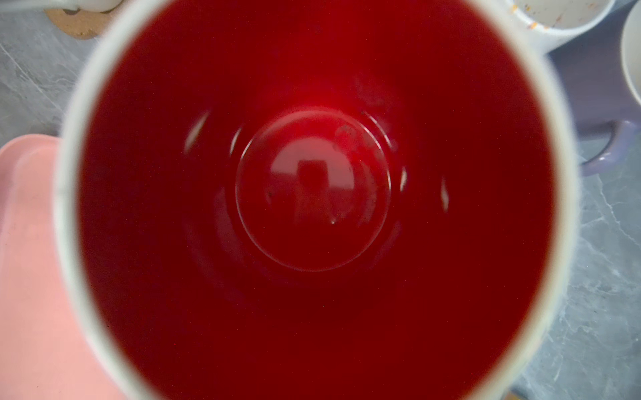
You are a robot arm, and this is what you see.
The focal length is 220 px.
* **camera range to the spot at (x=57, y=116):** 7.8 in
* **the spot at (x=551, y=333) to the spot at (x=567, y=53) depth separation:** 2.5 in
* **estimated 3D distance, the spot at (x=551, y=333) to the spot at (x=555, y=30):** 11.0 in
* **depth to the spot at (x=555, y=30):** 5.2 in
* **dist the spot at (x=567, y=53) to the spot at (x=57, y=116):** 16.9 in
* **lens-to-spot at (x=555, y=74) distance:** 7.2 in
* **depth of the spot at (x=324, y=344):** 2.9 in
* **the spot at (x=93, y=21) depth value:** 7.7 in
